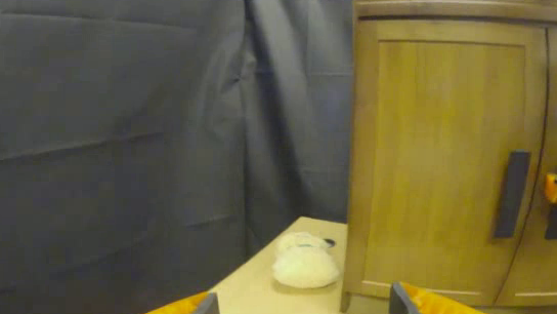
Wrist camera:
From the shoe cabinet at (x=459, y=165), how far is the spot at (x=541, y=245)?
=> 19.7 cm
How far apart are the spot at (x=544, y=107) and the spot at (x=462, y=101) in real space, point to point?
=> 11.1 cm
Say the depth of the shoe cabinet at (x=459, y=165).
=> 36.0 cm
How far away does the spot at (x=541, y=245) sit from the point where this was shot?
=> 33.3 cm
